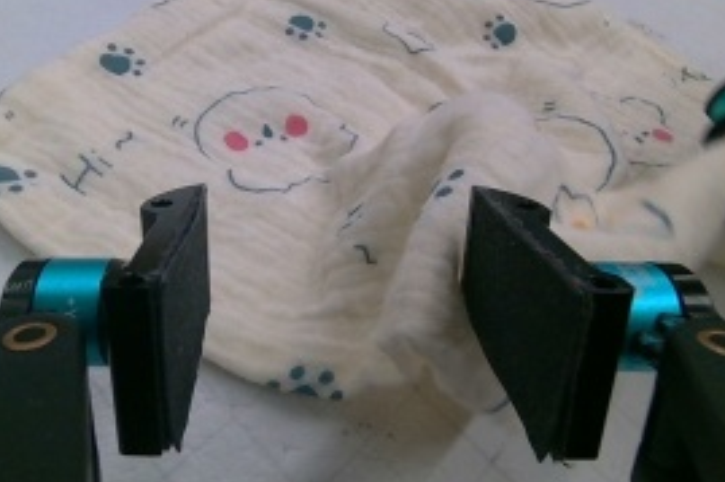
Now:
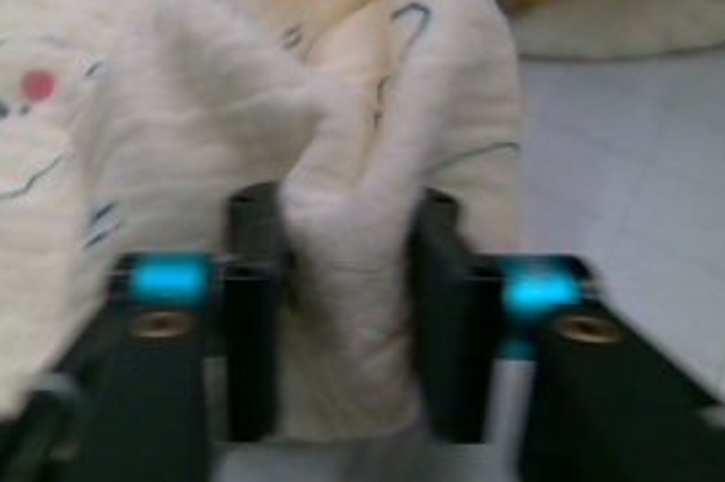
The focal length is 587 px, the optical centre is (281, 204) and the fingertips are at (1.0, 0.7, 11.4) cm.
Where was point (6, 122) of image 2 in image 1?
[271, 141]
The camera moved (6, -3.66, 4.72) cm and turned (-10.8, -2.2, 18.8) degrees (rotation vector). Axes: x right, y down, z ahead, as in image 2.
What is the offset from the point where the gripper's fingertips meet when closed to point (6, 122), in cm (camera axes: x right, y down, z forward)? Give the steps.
Same point in image 1: (271, 141)
Lens distortion: small
With the camera's turn undone = (271, 141) rotated by (10.8, 2.2, -18.8) degrees = (254, 31)
Shift in x = 254 - 6 = 248 px
Pixels from centre = 254 - 281 = -27 px
Depth = (focal length × move right - pixels from centre × move ahead) / shift = (587 × 6 - (-27) × 4.72) / 248 = (3522 - (-127.44)) / 248 = 3649.44 / 248 = 14.7 cm
Right of the camera = (x - centre x) × depth / focal length = (6 - 281) × 14.7 / 587 = -6.9 cm
Down from the camera = (y - centre y) × depth / focal length = (122 - 204) × 14.7 / 587 = -2.1 cm
Offset = (right, down, depth) - fingertips = (-6.9, -2.1, 14.7) - (1.0, 0.7, 11.4) = (-7.9, -2.8, 3.3) cm
Between the fingers? no
